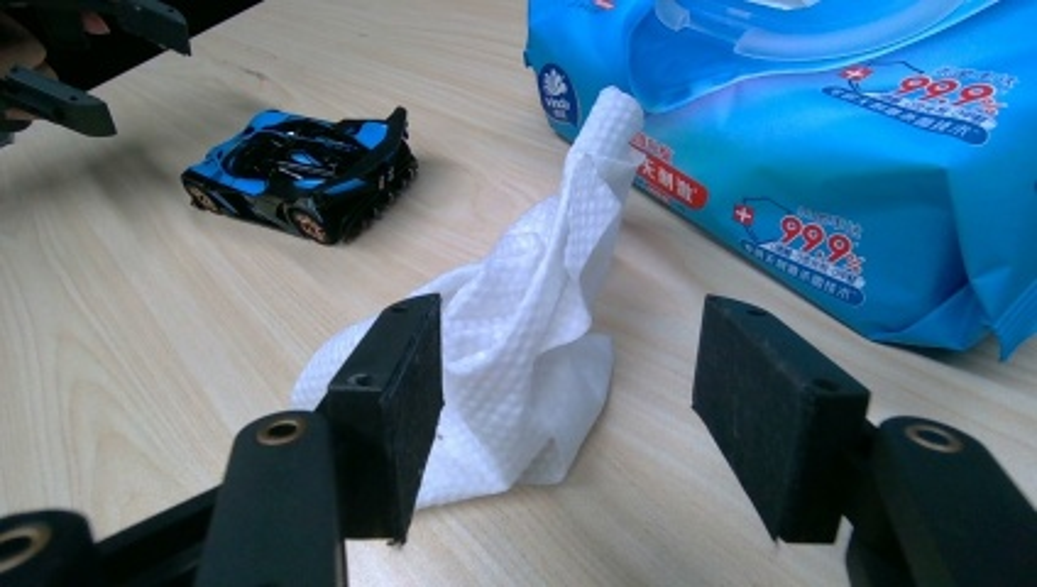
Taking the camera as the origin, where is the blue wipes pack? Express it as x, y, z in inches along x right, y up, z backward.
(3.3, 1.6, -5.4)
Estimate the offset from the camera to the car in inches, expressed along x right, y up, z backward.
(-3.9, 2.1, -9.7)
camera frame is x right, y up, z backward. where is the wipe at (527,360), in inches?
(0.1, -0.7, -5.2)
